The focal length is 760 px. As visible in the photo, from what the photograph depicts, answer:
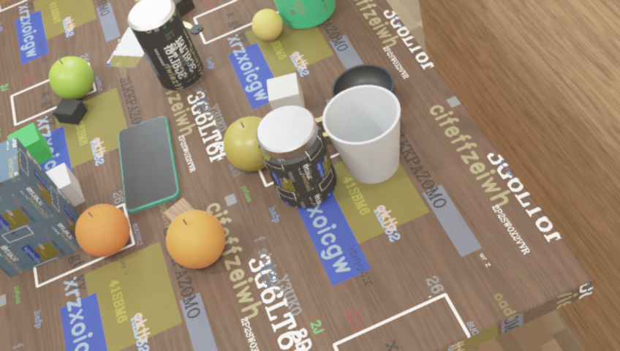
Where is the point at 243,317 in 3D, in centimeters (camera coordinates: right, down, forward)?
(-7.2, 15.4, 82.0)

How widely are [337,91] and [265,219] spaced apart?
198mm

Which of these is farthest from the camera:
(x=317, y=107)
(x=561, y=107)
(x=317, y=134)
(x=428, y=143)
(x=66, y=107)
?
(x=561, y=107)

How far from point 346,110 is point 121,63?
0.42 m

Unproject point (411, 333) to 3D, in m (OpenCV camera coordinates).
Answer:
(0.103, 0.160, 0.764)

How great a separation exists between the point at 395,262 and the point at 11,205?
1.416 ft

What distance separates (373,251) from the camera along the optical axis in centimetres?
83.3

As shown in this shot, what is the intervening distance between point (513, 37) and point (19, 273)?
0.82 meters

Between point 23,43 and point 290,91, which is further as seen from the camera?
point 23,43

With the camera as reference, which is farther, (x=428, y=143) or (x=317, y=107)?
(x=317, y=107)

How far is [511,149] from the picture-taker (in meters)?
1.47

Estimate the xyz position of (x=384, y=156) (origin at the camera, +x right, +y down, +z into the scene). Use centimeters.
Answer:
(8.4, -2.2, 84.6)

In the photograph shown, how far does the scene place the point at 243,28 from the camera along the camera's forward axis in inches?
44.10

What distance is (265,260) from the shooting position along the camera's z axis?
2.818 feet

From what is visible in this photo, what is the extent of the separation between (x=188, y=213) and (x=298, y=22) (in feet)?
1.18

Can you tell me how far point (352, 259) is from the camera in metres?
0.83

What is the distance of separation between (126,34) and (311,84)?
1.123 feet

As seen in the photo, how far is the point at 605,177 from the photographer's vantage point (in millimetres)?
1106

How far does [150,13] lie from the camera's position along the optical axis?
3.240 ft

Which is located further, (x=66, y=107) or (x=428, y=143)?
(x=66, y=107)

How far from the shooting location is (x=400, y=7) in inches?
91.85

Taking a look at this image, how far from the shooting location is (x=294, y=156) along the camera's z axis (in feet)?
2.67

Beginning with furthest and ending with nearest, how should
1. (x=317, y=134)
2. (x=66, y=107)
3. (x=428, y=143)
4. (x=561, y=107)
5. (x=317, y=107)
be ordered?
1. (x=561, y=107)
2. (x=66, y=107)
3. (x=317, y=107)
4. (x=428, y=143)
5. (x=317, y=134)
